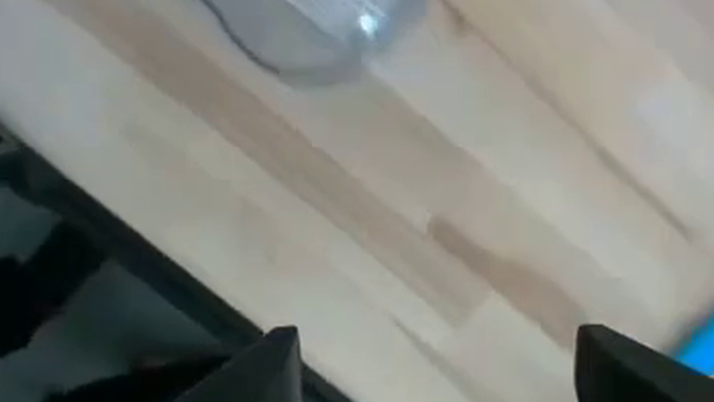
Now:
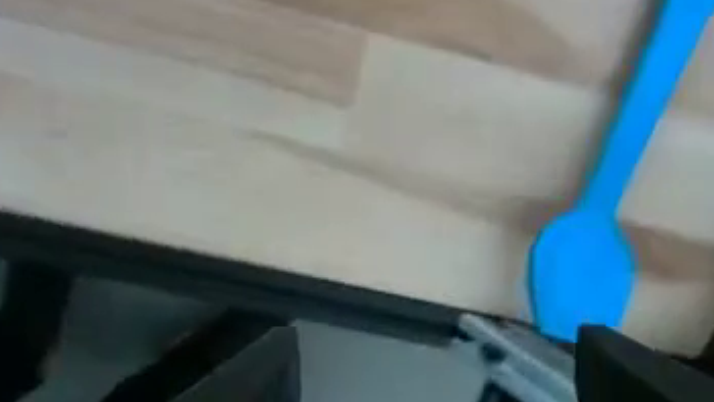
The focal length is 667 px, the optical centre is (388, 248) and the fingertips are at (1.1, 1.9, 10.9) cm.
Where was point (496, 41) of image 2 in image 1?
[562, 329]
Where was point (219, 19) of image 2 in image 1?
[409, 244]
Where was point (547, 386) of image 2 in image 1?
out of view
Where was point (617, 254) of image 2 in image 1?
out of view
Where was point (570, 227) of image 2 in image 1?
out of view
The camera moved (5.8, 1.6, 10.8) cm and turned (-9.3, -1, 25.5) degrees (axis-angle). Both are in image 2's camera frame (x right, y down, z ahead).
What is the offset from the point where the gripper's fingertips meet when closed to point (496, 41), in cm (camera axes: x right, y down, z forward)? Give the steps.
In image 1: (562, 329)
Lens distortion: small
Corrected for the turn = (562, 329) rotated by (9.3, 1, -25.5) degrees = (569, 138)
Disparity in y = 138 - 41 = 97 px
Pixels from centre = 138 - 248 = -110 px
Depth = (focal length * move down - pixels from centre * move ahead) / disparity = (667 * 1.6 - (-110) * 10.8) / 97 = (1067.2 - (-1188)) / 97 = 2255.2 / 97 = 23.2 cm
Right of the camera = (x - centre x) * depth / focal length = (496 - 388) * 23.2 / 667 = 3.8 cm
Down from the camera = (y - centre y) * depth / focal length = (41 - 248) * 23.2 / 667 = -7.2 cm
Offset = (right, down, depth) - fingertips = (3.8, -7.2, 23.2) - (1.1, 1.9, 10.9) = (2.7, -9.1, 12.3) cm
Between the fingers? no
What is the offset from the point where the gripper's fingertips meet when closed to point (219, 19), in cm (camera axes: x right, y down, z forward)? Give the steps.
In image 1: (409, 244)
Lens distortion: small
Corrected for the turn = (409, 244) rotated by (9.3, 1, -25.5) degrees = (393, 127)
Disparity in x = 393 - 219 = 174 px
Pixels from centre = 393 - 388 = 5 px
Depth = (focal length * move right - pixels from centre * move ahead) / disparity = (667 * 5.8 - 5 * 10.8) / 174 = (3868.6 - 54) / 174 = 3814.6 / 174 = 21.9 cm
Right of the camera = (x - centre x) * depth / focal length = (219 - 388) * 21.9 / 667 = -5.5 cm
Down from the camera = (y - centre y) * depth / focal length = (19 - 248) * 21.9 / 667 = -7.5 cm
Offset = (right, down, depth) - fingertips = (-5.5, -7.5, 21.9) - (1.1, 1.9, 10.9) = (-6.6, -9.4, 11.0) cm
Between the fingers? no
